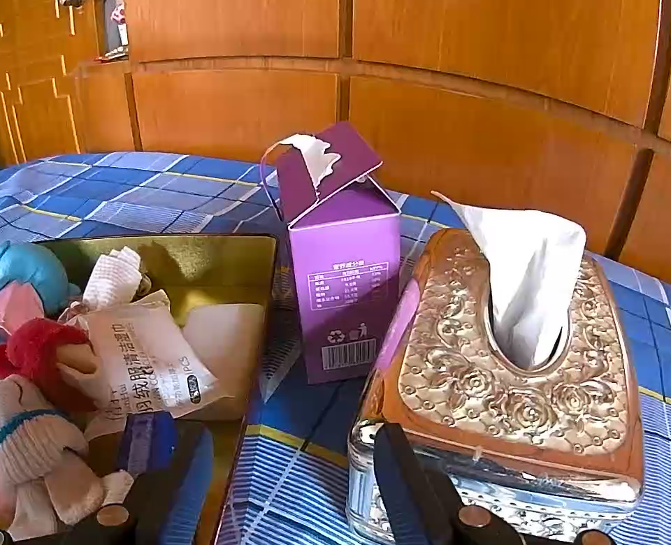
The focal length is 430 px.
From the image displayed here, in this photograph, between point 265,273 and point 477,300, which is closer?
point 477,300

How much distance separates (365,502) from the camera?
0.16m

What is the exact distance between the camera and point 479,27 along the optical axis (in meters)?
0.42

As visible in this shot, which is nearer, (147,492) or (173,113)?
(147,492)

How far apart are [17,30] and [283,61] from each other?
1369 millimetres

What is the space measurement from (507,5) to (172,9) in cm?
46.9

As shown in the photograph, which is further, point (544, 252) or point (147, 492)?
point (544, 252)

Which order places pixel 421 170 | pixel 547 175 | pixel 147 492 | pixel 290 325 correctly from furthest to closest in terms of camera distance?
pixel 421 170 → pixel 547 175 → pixel 290 325 → pixel 147 492

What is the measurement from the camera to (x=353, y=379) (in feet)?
0.91

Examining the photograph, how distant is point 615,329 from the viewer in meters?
0.17

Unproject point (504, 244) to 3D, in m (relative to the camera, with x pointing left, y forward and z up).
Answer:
(-0.072, 0.175, 0.013)

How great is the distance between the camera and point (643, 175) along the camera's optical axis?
0.42 metres

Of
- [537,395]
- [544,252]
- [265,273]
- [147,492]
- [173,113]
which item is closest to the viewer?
[147,492]

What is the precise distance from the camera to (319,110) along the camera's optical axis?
21.72 inches

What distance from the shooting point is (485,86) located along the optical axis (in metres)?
0.45

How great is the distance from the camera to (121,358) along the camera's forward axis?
214mm

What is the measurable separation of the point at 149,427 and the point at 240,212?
332 millimetres

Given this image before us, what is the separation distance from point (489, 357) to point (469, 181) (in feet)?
1.33

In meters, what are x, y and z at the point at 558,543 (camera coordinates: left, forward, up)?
(-0.050, 0.070, -0.056)

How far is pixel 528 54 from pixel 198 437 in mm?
500

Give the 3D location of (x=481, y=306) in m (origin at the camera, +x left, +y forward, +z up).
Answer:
(-0.066, 0.188, -0.014)

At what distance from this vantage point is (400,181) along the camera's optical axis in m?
0.56
